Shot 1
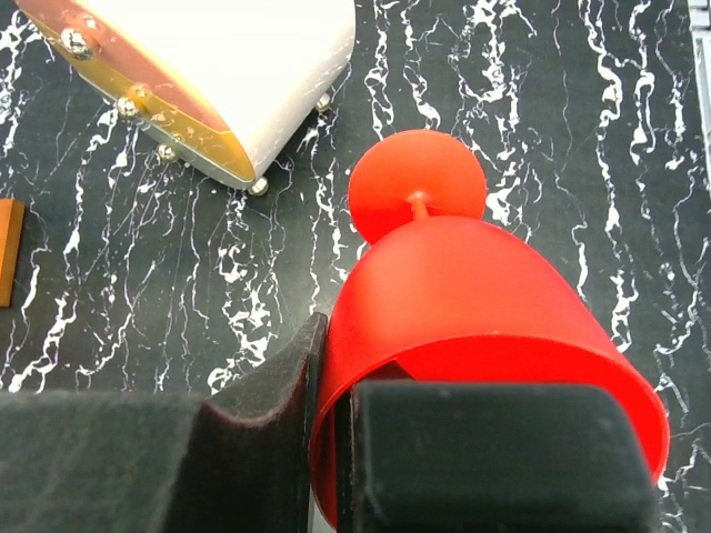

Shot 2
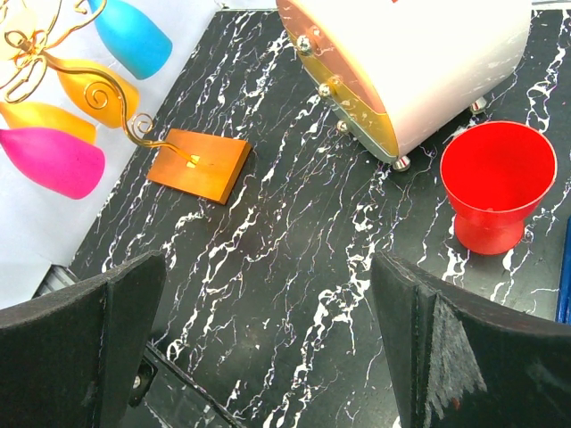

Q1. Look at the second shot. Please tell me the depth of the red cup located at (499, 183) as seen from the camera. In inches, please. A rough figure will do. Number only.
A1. 14

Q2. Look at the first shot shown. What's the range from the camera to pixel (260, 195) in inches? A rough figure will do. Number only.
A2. 20

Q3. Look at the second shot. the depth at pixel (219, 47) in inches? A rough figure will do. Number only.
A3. 31

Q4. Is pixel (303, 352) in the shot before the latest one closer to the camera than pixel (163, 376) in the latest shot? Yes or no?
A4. Yes

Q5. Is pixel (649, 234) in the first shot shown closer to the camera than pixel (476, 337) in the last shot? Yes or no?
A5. No

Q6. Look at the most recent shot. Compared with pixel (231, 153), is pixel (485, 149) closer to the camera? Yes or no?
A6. Yes

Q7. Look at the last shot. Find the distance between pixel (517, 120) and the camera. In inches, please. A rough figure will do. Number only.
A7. 18

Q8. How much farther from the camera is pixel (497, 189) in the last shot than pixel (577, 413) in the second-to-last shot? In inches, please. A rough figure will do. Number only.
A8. 13

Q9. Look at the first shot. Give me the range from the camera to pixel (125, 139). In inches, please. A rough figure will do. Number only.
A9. 20

